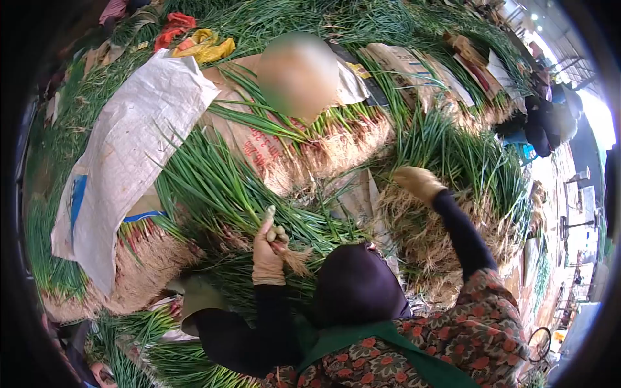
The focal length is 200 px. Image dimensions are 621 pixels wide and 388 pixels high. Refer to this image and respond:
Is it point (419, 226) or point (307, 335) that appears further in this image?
point (419, 226)

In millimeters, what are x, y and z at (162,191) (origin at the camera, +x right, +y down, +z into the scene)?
(-462, -10, 460)

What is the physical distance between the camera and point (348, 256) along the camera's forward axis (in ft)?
0.925

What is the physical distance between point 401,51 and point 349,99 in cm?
49.9

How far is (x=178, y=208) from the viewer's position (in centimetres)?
50.6

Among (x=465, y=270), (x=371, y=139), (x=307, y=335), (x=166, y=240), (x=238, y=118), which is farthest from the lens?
(x=371, y=139)

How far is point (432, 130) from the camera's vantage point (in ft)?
2.270

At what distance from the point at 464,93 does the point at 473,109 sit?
0.133 meters

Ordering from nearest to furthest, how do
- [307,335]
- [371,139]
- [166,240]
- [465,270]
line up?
[465,270] < [307,335] < [166,240] < [371,139]

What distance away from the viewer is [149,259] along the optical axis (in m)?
0.377

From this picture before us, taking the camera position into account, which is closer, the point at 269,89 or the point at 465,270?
the point at 465,270

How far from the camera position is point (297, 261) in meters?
0.418

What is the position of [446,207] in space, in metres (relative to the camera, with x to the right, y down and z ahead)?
(0.272, 0.026, 0.357)

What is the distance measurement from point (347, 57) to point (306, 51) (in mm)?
306

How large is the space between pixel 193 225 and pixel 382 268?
539mm

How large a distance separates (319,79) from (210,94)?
358 millimetres

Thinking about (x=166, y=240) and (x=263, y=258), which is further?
(x=166, y=240)

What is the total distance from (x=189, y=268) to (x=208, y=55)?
36.43 inches

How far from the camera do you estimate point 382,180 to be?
79.0 centimetres

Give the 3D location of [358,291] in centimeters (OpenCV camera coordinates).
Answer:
(6.3, 15.0, 27.6)

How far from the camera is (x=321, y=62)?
58.6cm

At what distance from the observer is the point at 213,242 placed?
569 mm

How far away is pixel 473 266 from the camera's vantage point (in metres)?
0.303
